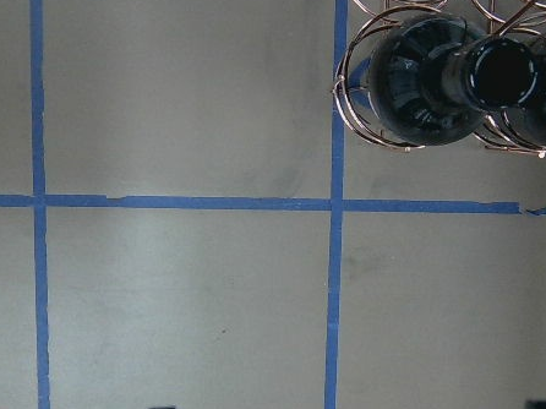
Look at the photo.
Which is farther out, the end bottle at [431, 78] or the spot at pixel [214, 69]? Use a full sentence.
For the end bottle at [431, 78] versus the spot at pixel [214, 69], the deeper object is the spot at pixel [214, 69].
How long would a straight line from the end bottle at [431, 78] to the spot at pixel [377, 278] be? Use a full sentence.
The real-world distance between the end bottle at [431, 78] and the spot at pixel [377, 278] is approximately 24.1 cm.
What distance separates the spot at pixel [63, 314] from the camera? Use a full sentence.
Relative to the camera, the spot at pixel [63, 314] sits at a depth of 48.8 cm.
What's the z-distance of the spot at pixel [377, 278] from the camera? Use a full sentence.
The range from the camera to the spot at pixel [377, 278] is 47.4 cm.
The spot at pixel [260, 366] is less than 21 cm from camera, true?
No
